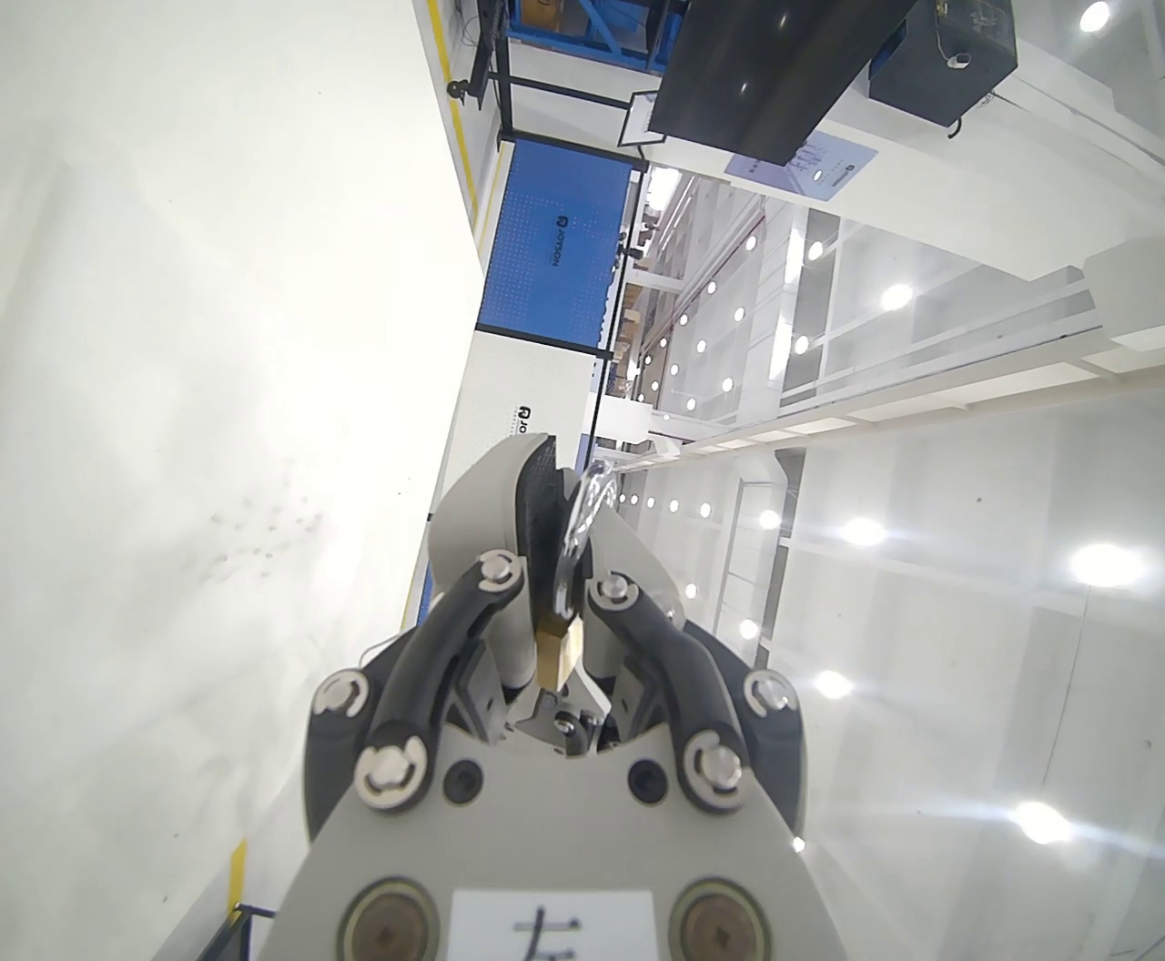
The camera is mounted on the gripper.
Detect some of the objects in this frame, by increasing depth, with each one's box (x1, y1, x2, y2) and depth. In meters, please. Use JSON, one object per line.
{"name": "black monitor", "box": [650, 0, 915, 165], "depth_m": 1.820}
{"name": "cardboard box", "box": [521, 0, 564, 32], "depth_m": 2.117}
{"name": "blue partition panel", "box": [478, 140, 632, 348], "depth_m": 3.057}

